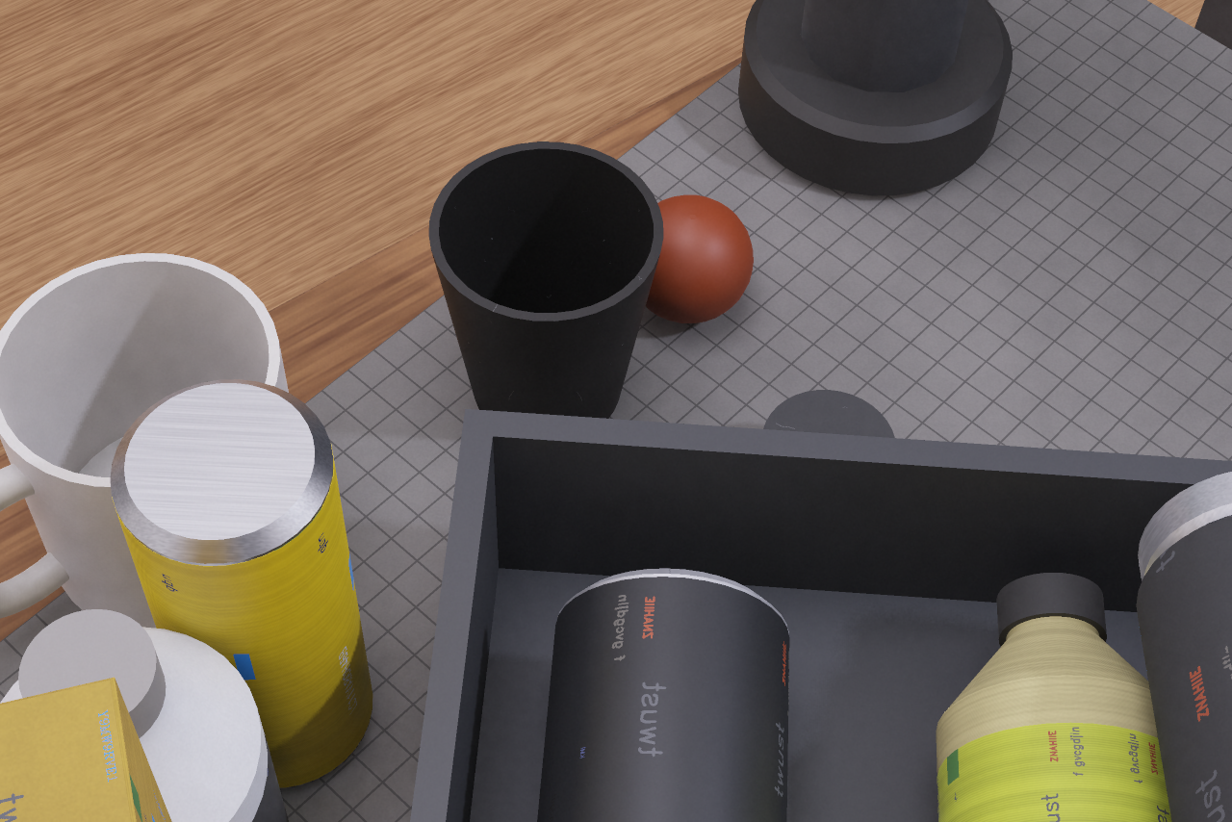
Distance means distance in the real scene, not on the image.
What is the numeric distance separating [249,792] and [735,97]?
0.36m

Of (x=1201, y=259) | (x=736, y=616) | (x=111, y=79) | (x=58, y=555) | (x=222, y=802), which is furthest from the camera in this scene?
(x=111, y=79)

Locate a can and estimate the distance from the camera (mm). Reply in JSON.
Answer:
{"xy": [252, 558], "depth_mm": 455}

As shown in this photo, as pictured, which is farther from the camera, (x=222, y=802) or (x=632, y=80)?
(x=632, y=80)

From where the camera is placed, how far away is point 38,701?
34.8 centimetres

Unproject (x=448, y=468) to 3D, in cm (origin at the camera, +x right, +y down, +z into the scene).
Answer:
(-5.4, 1.8, 62.6)

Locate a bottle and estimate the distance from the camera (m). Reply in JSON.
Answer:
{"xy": [1051, 719], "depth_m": 0.504}

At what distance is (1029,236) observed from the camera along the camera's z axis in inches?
27.09

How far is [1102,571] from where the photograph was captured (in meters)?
0.58

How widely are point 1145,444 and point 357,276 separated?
0.886 ft

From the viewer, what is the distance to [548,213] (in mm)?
618

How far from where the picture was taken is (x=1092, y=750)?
1.633 feet

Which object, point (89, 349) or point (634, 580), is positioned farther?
point (89, 349)

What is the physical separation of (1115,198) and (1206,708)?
281mm

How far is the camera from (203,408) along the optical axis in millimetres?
474

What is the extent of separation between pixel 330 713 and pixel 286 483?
0.321 feet

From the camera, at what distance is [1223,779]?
0.45 m

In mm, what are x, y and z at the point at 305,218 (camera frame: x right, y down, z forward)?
(-289, -180, 1818)

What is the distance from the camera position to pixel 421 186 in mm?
1845
